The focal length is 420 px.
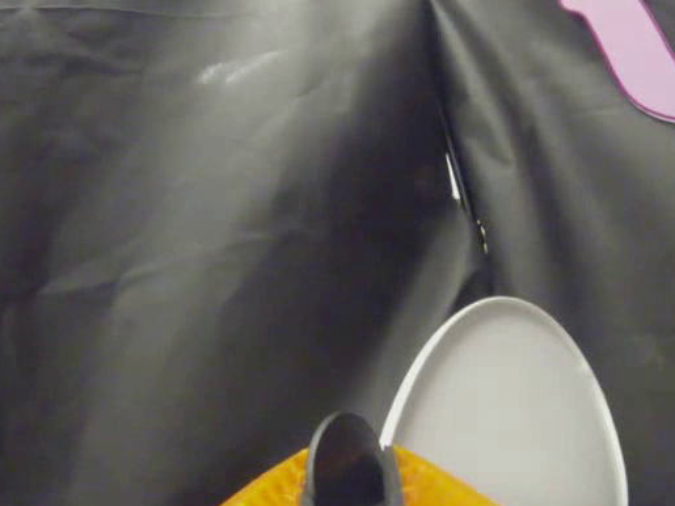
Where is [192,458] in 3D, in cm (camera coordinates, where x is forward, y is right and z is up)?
(33.7, -14.1, -22.0)

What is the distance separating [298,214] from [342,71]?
240 mm

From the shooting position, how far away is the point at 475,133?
577mm

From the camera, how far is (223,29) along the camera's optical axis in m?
0.499

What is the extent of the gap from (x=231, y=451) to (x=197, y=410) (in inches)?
2.34

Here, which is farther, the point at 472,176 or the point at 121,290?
the point at 472,176

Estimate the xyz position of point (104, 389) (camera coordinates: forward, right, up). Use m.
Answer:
(0.328, -0.218, -0.143)

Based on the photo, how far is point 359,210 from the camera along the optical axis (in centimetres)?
47.8

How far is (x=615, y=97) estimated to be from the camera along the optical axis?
0.431 meters

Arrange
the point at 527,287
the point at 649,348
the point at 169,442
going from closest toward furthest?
the point at 169,442
the point at 649,348
the point at 527,287

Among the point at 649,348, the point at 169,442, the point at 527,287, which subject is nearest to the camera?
the point at 169,442

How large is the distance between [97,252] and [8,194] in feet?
0.446

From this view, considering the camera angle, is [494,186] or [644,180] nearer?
[644,180]

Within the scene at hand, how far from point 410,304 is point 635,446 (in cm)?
39.3

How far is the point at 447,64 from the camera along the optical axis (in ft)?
1.996

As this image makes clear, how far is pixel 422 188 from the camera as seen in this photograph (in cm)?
54.4

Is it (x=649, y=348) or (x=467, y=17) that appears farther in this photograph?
(x=467, y=17)

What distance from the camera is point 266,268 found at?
413 mm

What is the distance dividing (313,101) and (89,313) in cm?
36.5

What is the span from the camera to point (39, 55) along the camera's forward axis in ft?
1.216

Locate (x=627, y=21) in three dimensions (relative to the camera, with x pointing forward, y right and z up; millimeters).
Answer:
(387, 391, 373)

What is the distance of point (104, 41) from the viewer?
423mm

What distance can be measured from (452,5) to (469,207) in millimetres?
429
